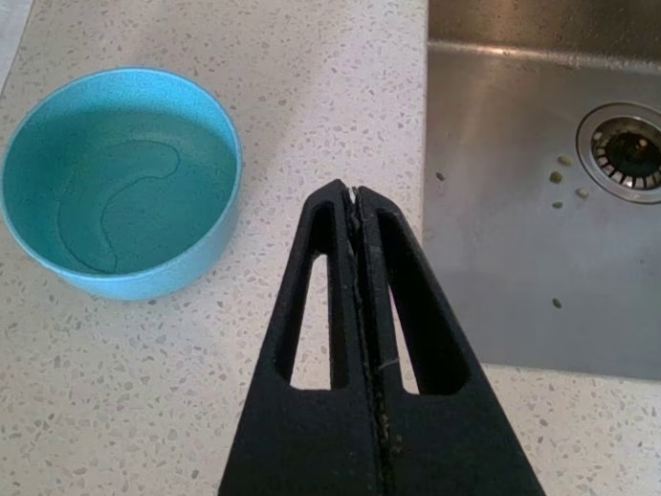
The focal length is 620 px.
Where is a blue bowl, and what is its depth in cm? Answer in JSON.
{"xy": [119, 185], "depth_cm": 33.8}
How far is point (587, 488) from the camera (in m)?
0.29
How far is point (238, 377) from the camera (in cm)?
30.4
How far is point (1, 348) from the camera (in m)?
0.31
